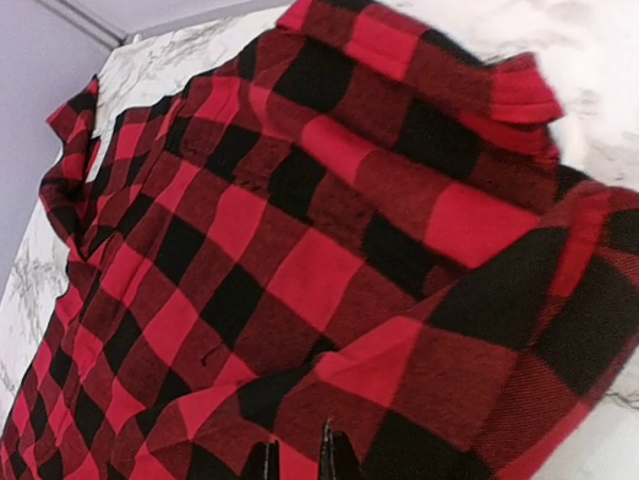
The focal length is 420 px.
[request] The point at (82, 343) from the point at (541, 453), distance?
Options: 6.4 in | 13.1 in | 26.7 in | 54.7 in
[reply] 13.1 in
[request] The point at (129, 113) from the point at (591, 440), distance?
Options: 17.7 in | 11.7 in
[reply] 17.7 in
[request] The point at (320, 207) from the point at (230, 63), distance?
Options: 6.0 in | 3.1 in | 1.6 in | 11.8 in
[reply] 6.0 in
[request] Nearer to camera: the point at (129, 113), or the point at (230, 63)?
Options: the point at (230, 63) | the point at (129, 113)
[reply] the point at (230, 63)
[request] How far into the scene is the point at (610, 371), counting from the camera?
Options: 0.5 in | 4.4 in | 1.0 in | 2.1 in
[reply] 4.4 in
[request] What's the z-distance of the point at (320, 207) from the camera?
Options: 3.1 in | 8.6 in | 1.9 in | 5.2 in
[reply] 8.6 in
[request] Estimate the camera's range to the point at (591, 440).
Options: 8.0 in | 4.9 in | 12.8 in | 20.6 in
[reply] 4.9 in
